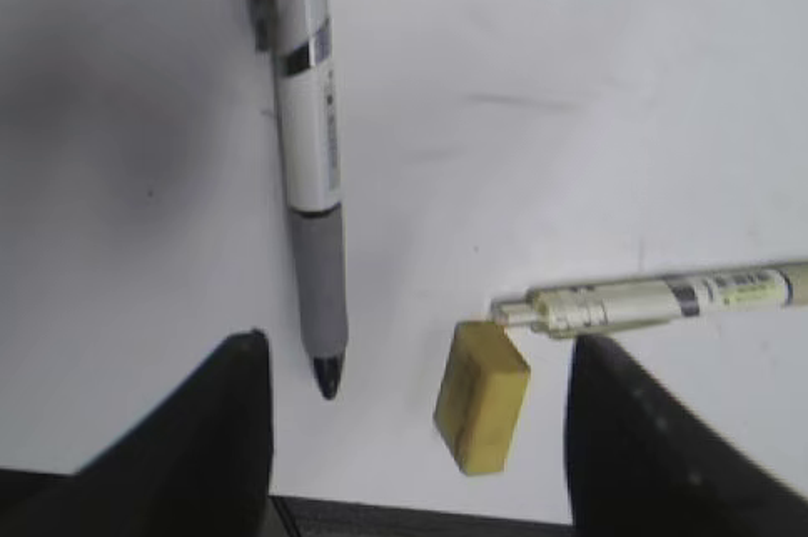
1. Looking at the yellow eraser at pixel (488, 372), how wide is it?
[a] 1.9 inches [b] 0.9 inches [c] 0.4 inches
[b] 0.9 inches
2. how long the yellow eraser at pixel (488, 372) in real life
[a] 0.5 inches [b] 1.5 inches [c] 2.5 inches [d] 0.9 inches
[b] 1.5 inches
